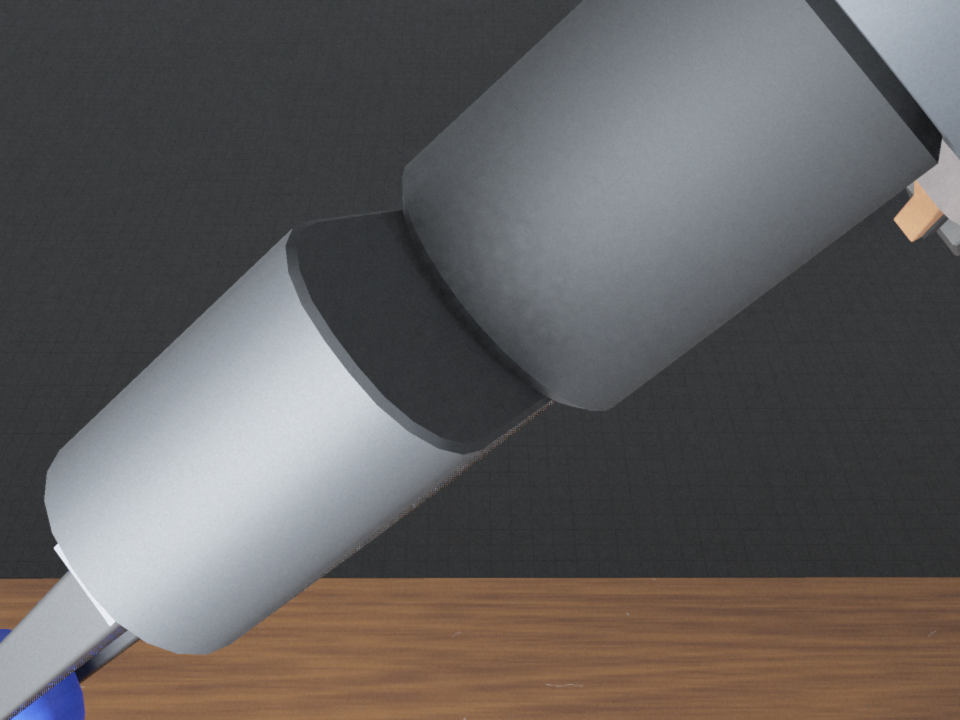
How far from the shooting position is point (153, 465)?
0.556 ft

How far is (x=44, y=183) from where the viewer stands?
3.04 metres

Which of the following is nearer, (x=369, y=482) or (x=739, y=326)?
(x=369, y=482)

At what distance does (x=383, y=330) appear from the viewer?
0.553 feet

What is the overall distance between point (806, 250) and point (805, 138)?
0.02 meters

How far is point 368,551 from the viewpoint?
2.04 m

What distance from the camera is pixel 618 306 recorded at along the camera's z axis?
0.607ft

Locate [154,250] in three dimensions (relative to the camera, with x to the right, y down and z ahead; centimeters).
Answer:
(-76.9, -25.9, 279.2)

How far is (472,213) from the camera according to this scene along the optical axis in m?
0.19

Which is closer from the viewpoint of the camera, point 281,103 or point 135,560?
point 135,560

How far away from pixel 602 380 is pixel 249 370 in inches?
2.45

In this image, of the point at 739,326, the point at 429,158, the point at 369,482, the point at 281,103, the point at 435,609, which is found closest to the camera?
the point at 369,482

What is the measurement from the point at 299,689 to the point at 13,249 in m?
2.33

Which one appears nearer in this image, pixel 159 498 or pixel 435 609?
pixel 159 498

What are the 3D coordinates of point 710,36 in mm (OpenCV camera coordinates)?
(33, -46, 169)

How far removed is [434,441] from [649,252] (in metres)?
0.05

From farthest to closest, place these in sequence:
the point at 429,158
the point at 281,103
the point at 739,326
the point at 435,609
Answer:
the point at 281,103, the point at 739,326, the point at 435,609, the point at 429,158

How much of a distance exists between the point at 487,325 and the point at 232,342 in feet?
0.14

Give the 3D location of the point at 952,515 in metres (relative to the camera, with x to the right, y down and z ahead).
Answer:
(0.845, 0.278, 2.111)

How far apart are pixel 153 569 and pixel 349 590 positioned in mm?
635

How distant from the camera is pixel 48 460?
7.270 feet

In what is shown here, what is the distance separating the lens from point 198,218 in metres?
2.91

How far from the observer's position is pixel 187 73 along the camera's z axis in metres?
3.57
